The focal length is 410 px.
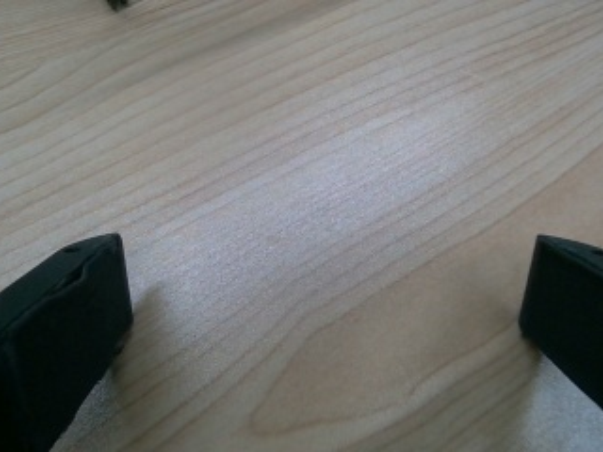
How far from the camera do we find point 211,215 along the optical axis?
0.358 feet

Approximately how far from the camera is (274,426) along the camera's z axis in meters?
0.087

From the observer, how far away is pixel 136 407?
3.44 inches

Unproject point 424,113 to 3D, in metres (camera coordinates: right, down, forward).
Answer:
(0.038, -0.035, 0.128)

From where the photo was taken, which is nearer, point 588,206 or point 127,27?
point 588,206

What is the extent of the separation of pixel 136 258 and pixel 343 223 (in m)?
0.055

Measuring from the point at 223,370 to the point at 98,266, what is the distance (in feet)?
0.120

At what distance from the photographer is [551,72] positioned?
13.8 centimetres

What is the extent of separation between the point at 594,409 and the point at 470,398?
27 mm

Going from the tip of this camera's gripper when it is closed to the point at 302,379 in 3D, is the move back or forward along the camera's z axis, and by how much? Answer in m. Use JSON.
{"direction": "back", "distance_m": 0.022}

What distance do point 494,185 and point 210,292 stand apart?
8.3 cm

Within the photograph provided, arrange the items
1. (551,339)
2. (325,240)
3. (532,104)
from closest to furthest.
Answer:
1. (551,339)
2. (325,240)
3. (532,104)

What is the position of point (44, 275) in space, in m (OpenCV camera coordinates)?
(-0.044, 0.008, 0.067)

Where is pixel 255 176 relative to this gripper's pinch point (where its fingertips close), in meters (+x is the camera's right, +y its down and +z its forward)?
(-0.017, -0.022, 0.001)

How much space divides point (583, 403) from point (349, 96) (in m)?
0.100

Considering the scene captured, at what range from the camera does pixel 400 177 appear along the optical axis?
0.117 m

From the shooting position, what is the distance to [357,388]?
91 mm

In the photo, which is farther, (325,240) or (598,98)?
(598,98)

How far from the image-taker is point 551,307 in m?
0.081

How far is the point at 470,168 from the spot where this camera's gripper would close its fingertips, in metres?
0.050

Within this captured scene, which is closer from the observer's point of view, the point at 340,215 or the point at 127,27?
the point at 340,215

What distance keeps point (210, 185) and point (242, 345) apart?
4.5cm

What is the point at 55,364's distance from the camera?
0.063 m

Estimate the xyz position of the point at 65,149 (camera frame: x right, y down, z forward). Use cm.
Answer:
(-7.0, -2.2, 11.7)

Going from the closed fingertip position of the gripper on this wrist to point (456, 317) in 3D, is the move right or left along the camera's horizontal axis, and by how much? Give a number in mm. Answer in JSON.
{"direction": "right", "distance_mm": 33}

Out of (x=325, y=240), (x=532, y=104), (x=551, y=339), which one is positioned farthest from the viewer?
(x=532, y=104)

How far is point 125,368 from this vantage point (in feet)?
0.298
